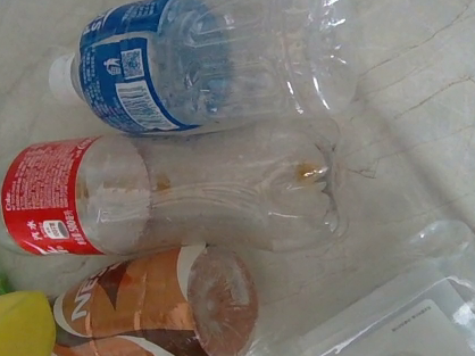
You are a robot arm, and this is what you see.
After a 3.3 cm push forward along its pointing axis, is the end effector still shy of the white label at pixel 398,353?
Options: Yes | No
Yes
What is the blue-labelled bottle at pixel 202,57's position relative to the fingertips, in the tool frame?
Options: 3 cm to the right, 2 cm down, 11 cm forward | 3 cm to the left, 2 cm up, 11 cm forward | 3 cm to the right, 2 cm up, 11 cm forward | 3 cm to the left, 2 cm down, 11 cm forward
3 cm to the left, 2 cm up, 11 cm forward
left or right to line up w/ the brown-labelled bottle at pixel 158,307?
Options: right | left
left
Compute the distance along the gripper's forward axis from the finger tips to the red-labelled bottle at pixel 136,193.
Options: 21 cm | 11 cm | 39 cm
11 cm
